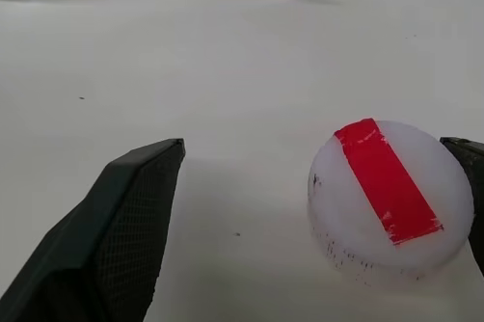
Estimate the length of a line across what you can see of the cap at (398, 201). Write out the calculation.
Real span ≈ 3.4 cm
Edges: (309, 201), (472, 201)
Span in the image = 472 - 309 = 163 px
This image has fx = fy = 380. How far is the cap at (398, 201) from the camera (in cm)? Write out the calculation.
Depth = focal length * real span / span in the image = 380 * 3.4 / 163 = 7.9 cm
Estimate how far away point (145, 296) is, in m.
0.071
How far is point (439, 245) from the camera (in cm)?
7.5
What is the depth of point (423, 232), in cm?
7.6
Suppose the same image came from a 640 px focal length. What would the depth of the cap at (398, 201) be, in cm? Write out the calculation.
Depth = focal length * real span / span in the image = 640 * 3.4 / 163 = 13.3 cm
